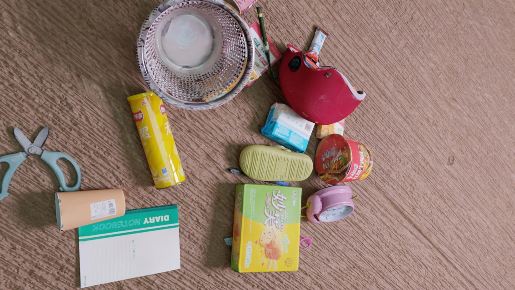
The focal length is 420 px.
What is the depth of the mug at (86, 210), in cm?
85.5
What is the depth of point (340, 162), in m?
1.092
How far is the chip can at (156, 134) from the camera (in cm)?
92.3
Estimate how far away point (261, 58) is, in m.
1.029
